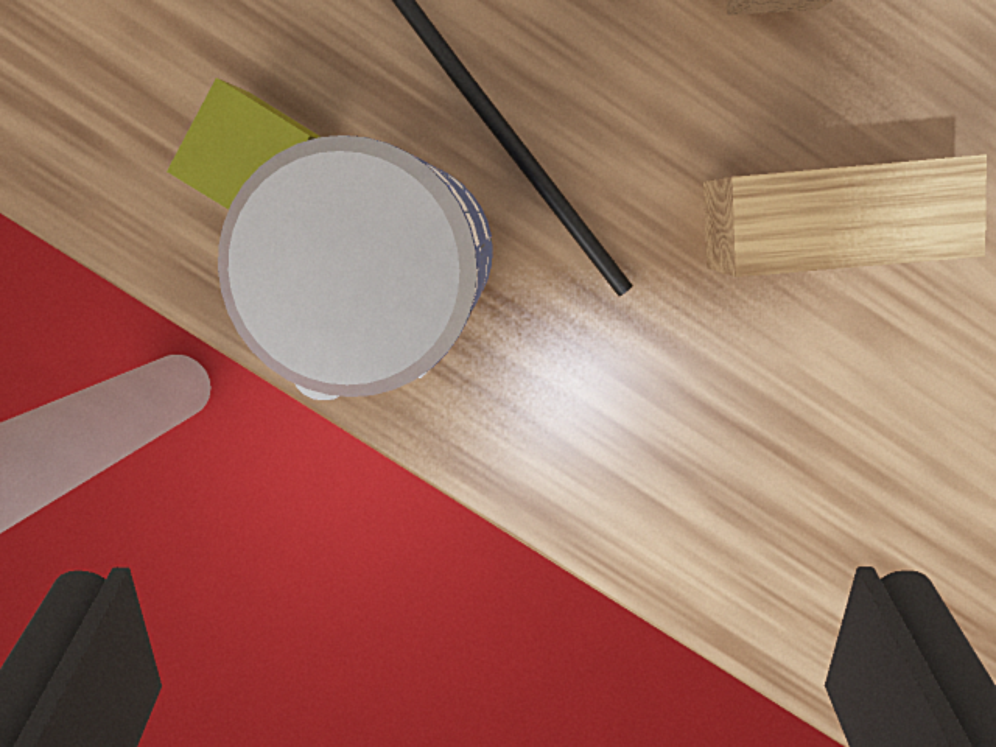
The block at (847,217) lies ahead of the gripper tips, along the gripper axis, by nineteen centimetres.
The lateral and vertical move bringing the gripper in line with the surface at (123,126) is fourteen centimetres left and zero centimetres up.
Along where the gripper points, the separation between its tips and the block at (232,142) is twenty-two centimetres.
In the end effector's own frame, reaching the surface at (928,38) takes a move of sixteen centimetres right, three centimetres up and twenty-five centimetres forward.
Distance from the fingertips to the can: thirteen centimetres.
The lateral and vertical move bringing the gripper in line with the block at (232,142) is nine centimetres left and one centimetre up.
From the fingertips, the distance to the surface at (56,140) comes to thirty centimetres.
